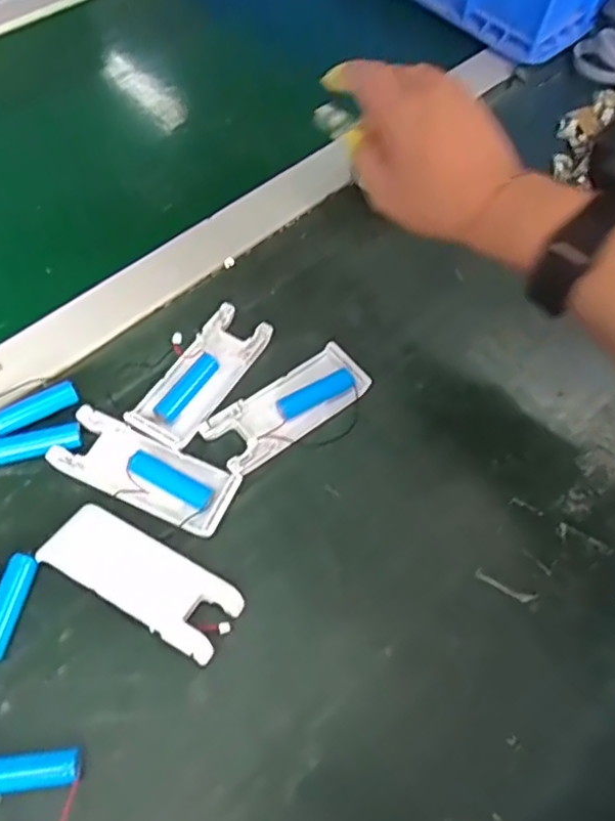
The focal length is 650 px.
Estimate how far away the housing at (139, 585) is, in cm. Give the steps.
Edges: (40, 546), (212, 657)
Real size ≈ 10.6 cm
Size in pixels = √((212 - 40)² + (657 - 546)²) = 205 px
Depth = focal length · real size / size in pixels = 650 · 10.6 / 205 = 33.6 cm
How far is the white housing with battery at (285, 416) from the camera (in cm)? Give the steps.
Edges: (226, 466), (366, 372)
Real size ≈ 10.2 cm
Size in pixels = √((366 - 226)² + (466 - 372)²) = 169 px
Depth = focal length · real size / size in pixels = 650 · 10.2 / 169 = 39.2 cm
